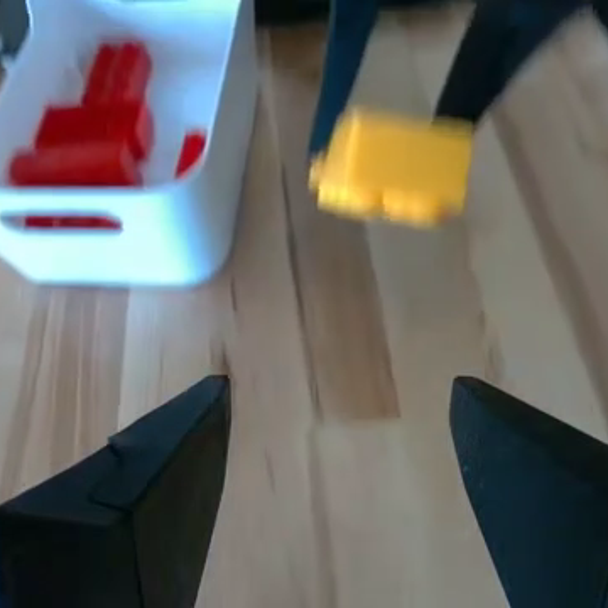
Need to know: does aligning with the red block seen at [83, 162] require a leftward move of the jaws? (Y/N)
Y.

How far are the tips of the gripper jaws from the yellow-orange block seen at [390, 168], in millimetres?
Around 76 mm.

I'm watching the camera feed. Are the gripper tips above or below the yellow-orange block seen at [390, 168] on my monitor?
Below.

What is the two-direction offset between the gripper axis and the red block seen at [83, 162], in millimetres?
Left 130 mm; up 29 mm.

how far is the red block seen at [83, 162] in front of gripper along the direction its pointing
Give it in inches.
Around 8.3 in.

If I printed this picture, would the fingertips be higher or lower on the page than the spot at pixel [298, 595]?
Higher.

